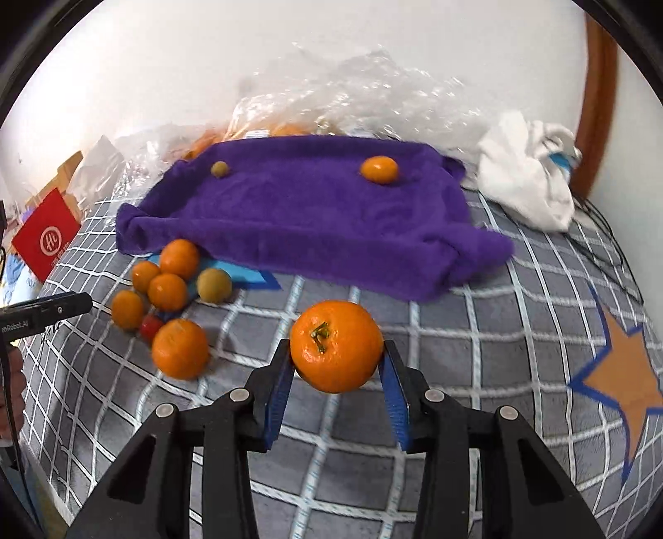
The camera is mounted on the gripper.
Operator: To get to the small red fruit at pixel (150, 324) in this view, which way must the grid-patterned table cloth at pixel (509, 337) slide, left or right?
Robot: left
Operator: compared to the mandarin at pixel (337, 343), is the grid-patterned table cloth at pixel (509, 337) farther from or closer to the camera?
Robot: farther
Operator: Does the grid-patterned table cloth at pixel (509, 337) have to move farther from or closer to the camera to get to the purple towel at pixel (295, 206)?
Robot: farther
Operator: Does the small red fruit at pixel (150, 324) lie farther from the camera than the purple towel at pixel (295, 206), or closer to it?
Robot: closer
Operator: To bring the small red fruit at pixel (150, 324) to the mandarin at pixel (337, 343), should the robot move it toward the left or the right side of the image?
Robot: right
